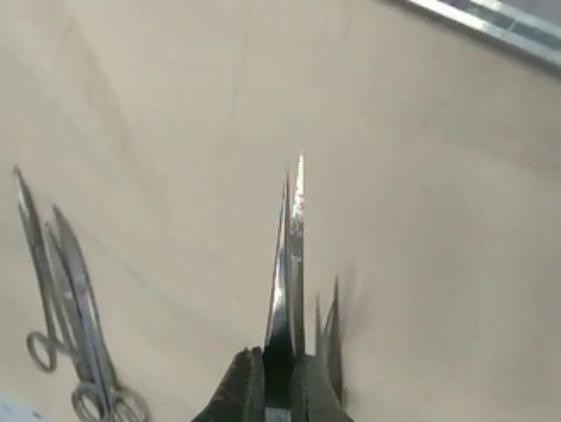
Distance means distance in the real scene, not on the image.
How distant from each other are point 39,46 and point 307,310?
0.551 ft

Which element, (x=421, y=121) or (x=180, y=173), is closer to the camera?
(x=421, y=121)

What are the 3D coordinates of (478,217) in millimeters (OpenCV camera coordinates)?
(62, 2, 209)

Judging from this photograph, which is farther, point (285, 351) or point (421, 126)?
point (421, 126)

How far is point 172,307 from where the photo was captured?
31.6cm

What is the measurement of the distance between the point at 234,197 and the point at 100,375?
0.167 metres

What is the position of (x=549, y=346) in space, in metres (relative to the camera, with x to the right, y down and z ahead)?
(0.086, 0.043, 0.209)

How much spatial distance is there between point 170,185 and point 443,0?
0.140m

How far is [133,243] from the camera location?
31.7 cm

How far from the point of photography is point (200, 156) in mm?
271

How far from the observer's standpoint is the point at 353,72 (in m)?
0.219

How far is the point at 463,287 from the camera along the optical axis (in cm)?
22.0

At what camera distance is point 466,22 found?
192mm

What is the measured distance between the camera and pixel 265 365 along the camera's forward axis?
13.2cm

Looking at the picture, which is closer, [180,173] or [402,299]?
[402,299]

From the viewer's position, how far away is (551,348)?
20.8 centimetres

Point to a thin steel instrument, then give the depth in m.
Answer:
(288, 253), 0.147 m

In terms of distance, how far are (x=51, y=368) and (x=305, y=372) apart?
12.98 inches
